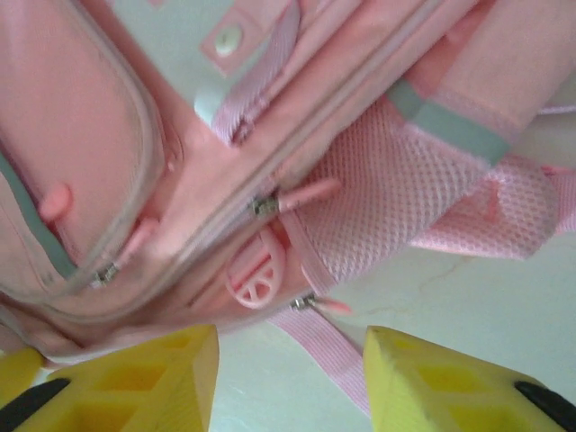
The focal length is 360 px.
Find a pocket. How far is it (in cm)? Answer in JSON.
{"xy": [81, 130], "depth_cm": 18.0}
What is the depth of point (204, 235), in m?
0.170
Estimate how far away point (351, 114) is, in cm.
14.5
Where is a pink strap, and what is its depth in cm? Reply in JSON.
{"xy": [328, 346], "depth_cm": 21.9}
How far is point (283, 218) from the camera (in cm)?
16.5
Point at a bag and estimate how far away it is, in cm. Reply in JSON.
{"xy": [214, 161], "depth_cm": 16.2}
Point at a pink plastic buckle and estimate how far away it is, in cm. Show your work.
Position in the image: (255, 274)
Opposite edges: (234, 297), (283, 247)
Apparent span = √((283 - 234)² + (297 - 247)²) = 70 px
Actual span ≈ 3.3 cm
Distance = focal length · actual span / apparent span = 360 · 3.3 / 70 = 17.0 cm
